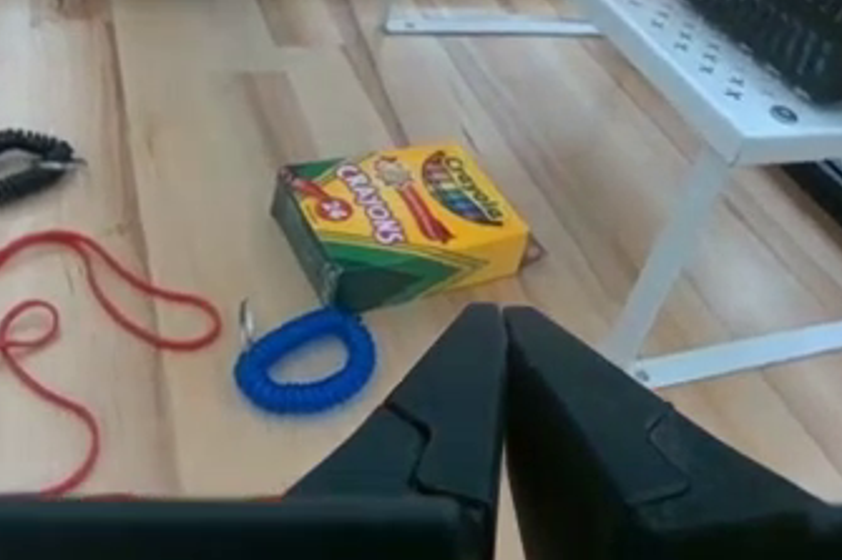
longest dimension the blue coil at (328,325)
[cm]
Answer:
~5.4 centimetres.
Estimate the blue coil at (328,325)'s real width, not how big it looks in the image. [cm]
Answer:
~3.8 centimetres.
